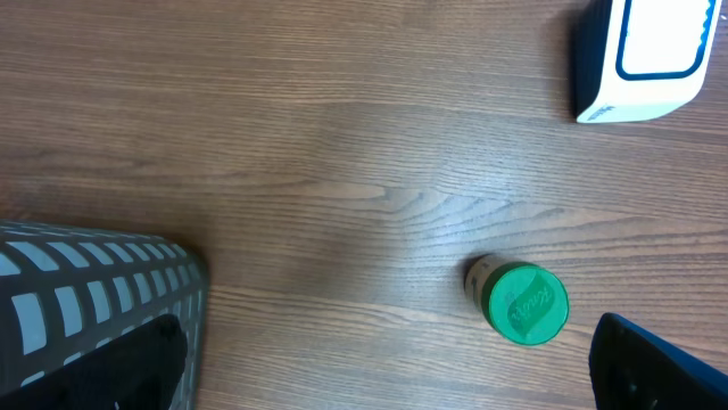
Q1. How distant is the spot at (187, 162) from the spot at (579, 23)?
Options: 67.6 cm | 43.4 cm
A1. 43.4 cm

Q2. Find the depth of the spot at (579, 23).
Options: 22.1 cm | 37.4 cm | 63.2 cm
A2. 37.4 cm

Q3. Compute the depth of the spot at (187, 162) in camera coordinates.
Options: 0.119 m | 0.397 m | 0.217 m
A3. 0.397 m

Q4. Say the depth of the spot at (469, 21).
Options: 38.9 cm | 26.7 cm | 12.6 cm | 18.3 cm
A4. 38.9 cm

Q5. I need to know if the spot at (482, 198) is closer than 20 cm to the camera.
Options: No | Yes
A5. No

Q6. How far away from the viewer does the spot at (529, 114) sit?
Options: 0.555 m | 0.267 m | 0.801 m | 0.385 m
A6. 0.385 m

